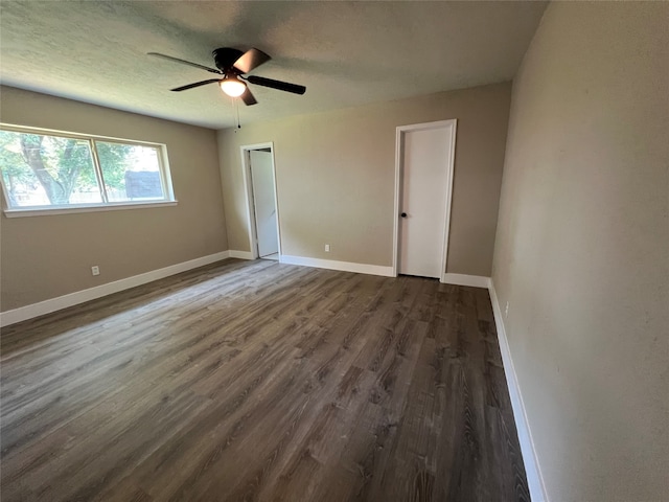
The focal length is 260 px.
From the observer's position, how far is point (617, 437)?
0.64 metres

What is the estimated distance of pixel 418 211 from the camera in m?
3.73

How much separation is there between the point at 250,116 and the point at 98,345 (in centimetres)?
348

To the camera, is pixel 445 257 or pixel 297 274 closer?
pixel 445 257

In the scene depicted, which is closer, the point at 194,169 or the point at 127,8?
the point at 127,8

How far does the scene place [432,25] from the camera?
185 centimetres

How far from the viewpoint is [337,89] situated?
3041mm

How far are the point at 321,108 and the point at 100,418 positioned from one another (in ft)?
12.9

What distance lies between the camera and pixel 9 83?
2.61 meters

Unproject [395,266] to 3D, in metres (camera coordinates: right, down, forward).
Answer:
(0.91, 0.23, 3.92)

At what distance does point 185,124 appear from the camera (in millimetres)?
4414

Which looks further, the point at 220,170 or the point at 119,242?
the point at 220,170

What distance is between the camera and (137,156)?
3.92 metres

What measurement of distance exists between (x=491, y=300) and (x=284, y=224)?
3.34m

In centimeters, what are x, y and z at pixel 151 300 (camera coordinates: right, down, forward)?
(-237, 64, 339)

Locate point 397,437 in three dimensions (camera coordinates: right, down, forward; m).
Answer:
(0.35, 1.03, 1.44)

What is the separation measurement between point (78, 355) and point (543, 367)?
338 cm

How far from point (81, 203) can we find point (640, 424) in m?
4.86

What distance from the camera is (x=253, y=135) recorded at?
456 cm

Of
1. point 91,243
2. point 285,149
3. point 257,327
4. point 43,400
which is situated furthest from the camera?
point 285,149

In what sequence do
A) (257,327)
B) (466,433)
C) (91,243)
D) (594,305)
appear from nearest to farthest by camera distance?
(594,305)
(466,433)
(257,327)
(91,243)

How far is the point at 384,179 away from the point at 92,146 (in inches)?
152

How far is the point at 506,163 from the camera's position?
115 inches
